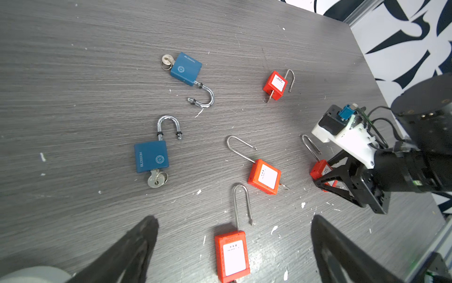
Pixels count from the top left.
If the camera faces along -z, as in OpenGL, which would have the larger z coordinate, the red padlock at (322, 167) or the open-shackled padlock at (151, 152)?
the open-shackled padlock
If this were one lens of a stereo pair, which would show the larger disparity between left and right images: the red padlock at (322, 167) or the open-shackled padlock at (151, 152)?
the open-shackled padlock
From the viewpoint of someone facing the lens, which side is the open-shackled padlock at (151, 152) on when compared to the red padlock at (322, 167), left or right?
right
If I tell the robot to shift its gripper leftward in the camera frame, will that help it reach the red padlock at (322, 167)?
no
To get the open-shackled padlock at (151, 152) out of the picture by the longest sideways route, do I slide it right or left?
right
